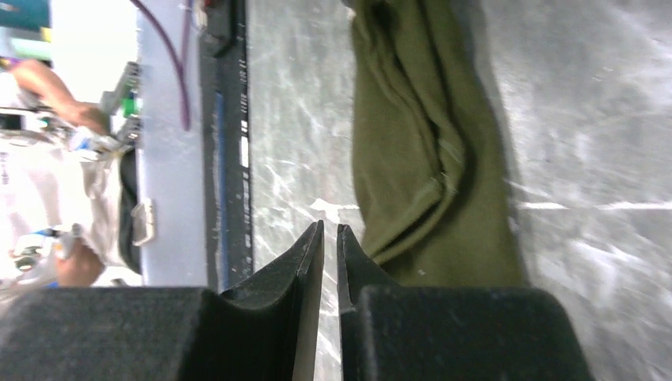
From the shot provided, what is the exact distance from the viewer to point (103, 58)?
1.678m

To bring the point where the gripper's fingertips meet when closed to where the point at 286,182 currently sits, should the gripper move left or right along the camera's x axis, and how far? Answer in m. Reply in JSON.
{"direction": "left", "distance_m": 0.043}

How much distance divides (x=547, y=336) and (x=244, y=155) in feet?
1.158

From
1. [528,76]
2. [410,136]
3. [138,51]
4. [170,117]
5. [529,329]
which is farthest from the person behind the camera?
[138,51]

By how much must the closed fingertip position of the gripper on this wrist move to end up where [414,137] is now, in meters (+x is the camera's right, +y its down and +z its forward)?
(0.041, -0.044, 0.018)

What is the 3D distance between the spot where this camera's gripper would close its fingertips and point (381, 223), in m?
0.048

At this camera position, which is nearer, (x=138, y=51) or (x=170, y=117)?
(x=170, y=117)

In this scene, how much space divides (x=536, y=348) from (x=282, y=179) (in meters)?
0.283

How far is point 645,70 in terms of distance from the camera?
0.388 ft

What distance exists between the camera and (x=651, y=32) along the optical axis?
117mm

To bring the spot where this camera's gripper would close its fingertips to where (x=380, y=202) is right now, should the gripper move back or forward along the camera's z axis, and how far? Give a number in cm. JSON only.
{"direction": "forward", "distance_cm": 3.9}

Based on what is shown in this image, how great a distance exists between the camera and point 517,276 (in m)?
0.149

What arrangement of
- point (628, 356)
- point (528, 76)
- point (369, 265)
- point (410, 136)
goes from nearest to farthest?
point (369, 265) < point (628, 356) < point (528, 76) < point (410, 136)

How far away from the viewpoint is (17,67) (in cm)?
88.0

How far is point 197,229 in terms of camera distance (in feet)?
1.525

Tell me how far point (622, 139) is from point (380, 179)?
10.4 centimetres

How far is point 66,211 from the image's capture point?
97.0cm

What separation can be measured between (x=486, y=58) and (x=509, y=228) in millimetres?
80

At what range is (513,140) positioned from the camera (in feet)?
0.500

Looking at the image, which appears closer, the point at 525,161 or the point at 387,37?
the point at 525,161

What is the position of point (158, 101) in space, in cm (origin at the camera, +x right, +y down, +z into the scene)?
(-33.4, -15.9, 62.2)

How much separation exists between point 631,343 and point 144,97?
2.711ft

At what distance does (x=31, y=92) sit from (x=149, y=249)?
23.04 inches

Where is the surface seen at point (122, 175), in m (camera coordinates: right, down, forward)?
(-0.636, -0.038, 0.987)

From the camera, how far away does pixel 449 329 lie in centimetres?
3.1

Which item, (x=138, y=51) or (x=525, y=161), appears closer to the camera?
(x=525, y=161)

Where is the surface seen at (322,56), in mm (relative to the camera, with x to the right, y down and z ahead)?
(-14, -98, 256)
